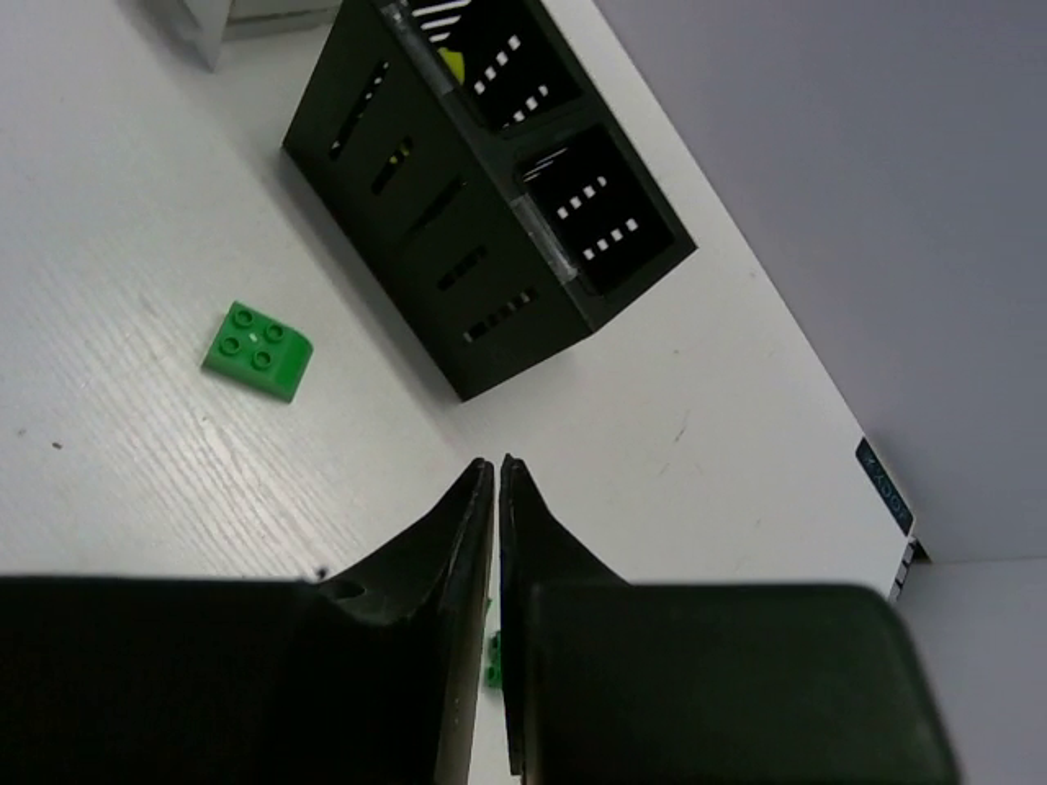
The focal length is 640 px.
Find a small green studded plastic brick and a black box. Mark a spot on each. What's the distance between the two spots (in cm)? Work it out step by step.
Small green studded plastic brick: at (256, 350), depth ≈ 32.0 cm
Black box: at (460, 143), depth ≈ 28.7 cm
Offset in the image plane ≈ 13.9 cm
Depth offset = 32.0 − 28.7 = 3.3 cm
Total distance = √(offset in the image plane² + depth offset²) = √(13.9² + 3.3²) = 14.3 cm
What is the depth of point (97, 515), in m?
0.281
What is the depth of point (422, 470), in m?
0.374
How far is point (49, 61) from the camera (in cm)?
31.8
